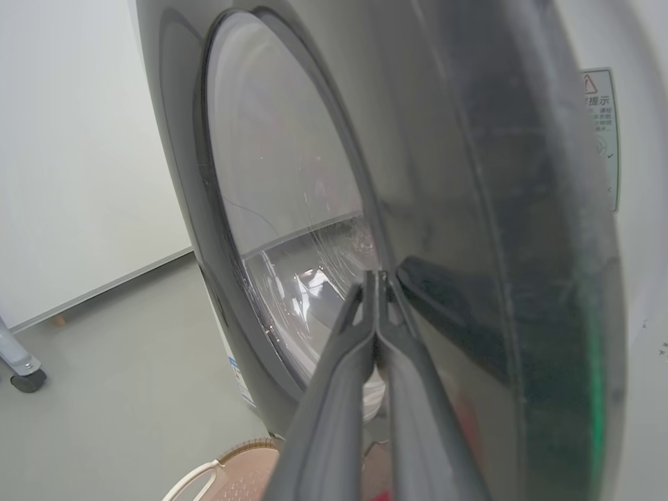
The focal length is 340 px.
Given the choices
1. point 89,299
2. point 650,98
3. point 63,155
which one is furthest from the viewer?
point 89,299

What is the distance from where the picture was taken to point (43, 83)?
841 millimetres

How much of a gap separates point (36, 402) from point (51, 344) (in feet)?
0.657

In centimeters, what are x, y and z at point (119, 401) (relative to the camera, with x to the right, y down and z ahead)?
(-42.7, 30.2, 70.7)

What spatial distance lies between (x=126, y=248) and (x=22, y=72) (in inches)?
19.27

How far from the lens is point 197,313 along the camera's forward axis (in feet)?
3.109

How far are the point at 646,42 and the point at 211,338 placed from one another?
2.940 feet

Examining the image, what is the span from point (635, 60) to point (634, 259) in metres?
0.100

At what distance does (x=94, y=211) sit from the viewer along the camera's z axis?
0.982 meters

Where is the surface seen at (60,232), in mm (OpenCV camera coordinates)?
(-720, -49, 943)

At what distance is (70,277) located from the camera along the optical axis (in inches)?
38.83

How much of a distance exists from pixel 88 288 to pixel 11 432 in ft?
1.476

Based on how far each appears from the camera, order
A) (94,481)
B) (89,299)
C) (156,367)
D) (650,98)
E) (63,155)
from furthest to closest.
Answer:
(89,299) → (63,155) → (156,367) → (94,481) → (650,98)

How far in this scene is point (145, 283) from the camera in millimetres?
1108

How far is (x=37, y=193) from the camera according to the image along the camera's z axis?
35.13 inches

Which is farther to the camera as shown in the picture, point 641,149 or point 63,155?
point 63,155

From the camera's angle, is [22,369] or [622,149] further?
[22,369]

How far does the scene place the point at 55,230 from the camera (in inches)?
36.81

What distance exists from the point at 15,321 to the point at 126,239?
0.334 meters

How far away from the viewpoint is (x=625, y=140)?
0.158 metres

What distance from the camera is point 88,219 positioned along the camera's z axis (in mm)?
975

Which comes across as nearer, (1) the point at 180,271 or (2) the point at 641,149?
(2) the point at 641,149

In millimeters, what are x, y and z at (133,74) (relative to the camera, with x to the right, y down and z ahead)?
(-547, -480, 959)
